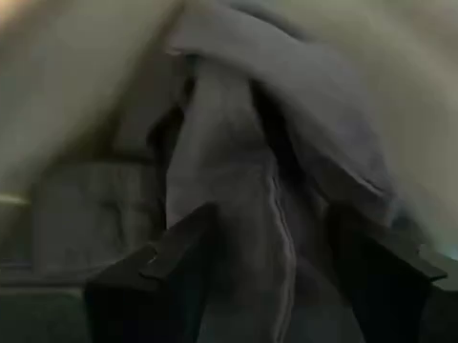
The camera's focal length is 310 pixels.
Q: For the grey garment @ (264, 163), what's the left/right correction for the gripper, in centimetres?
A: left by 0.4 centimeters
